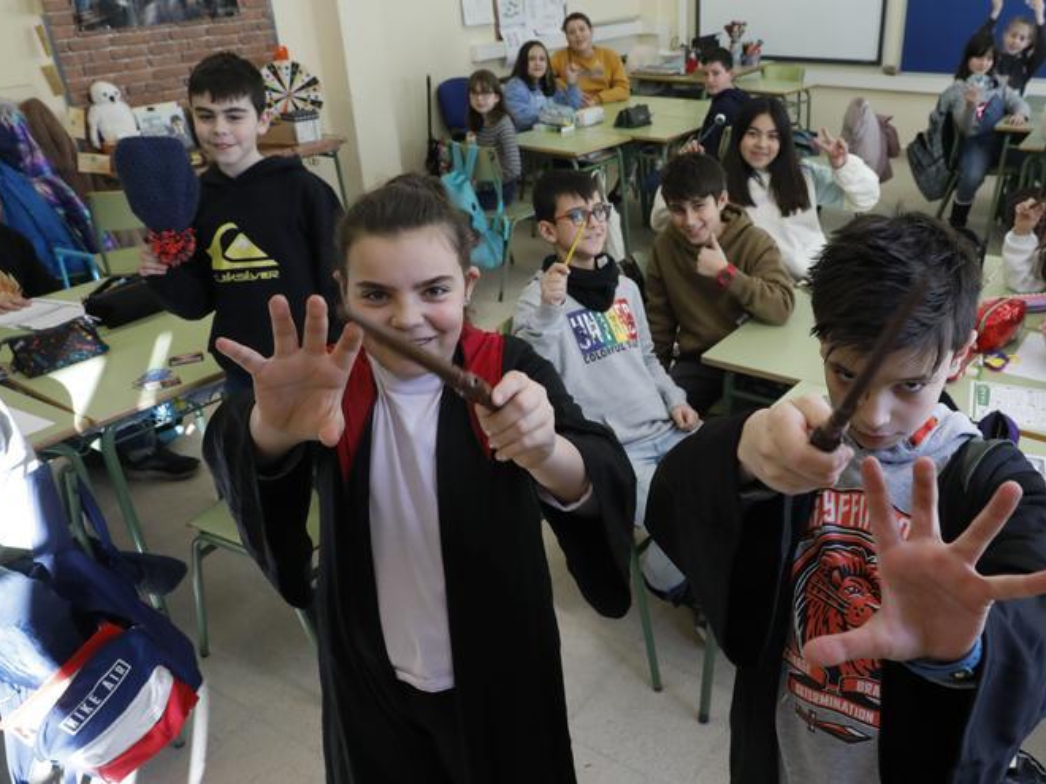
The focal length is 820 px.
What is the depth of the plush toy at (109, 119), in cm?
452.7
